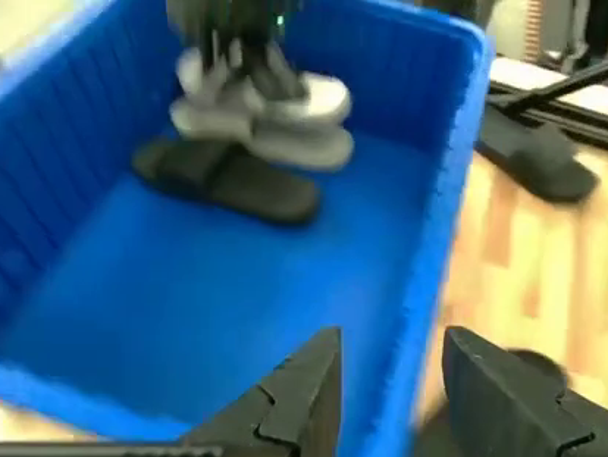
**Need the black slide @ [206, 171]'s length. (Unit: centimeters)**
25.2 centimeters.

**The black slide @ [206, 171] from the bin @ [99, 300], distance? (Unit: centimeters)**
19.9 centimeters.

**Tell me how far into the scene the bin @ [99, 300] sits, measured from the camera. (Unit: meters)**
0.545 meters.

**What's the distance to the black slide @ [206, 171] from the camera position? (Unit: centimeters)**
59.8 centimeters.

